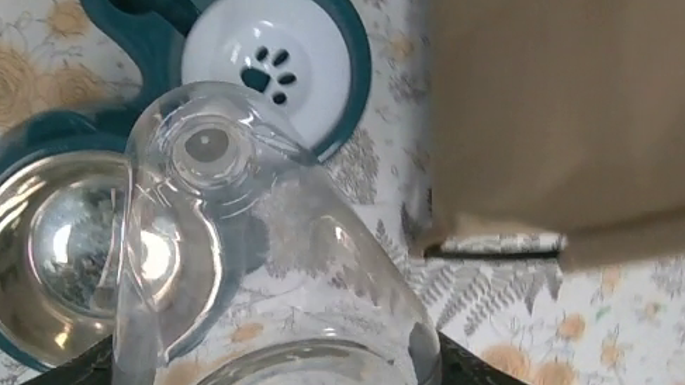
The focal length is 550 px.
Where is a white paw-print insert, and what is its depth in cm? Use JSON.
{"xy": [266, 38], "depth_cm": 28.9}
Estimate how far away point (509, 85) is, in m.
0.234
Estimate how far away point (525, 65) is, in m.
0.225
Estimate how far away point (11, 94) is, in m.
0.310
